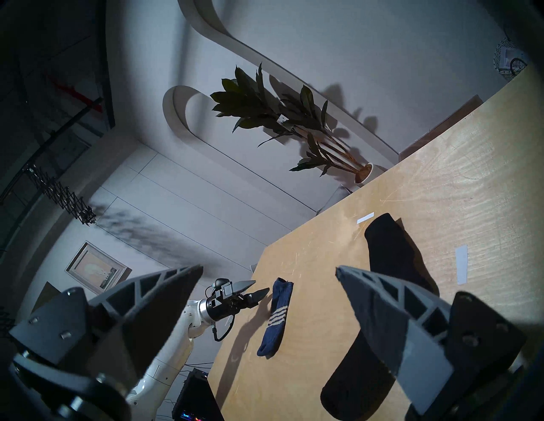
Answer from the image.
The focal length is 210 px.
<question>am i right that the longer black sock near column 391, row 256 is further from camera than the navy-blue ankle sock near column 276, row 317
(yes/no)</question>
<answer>No</answer>
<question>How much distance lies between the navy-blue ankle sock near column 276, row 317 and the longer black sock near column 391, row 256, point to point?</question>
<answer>Approximately 0.34 m</answer>
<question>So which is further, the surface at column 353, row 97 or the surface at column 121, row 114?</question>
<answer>The surface at column 121, row 114</answer>
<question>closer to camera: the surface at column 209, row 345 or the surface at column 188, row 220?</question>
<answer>The surface at column 209, row 345</answer>
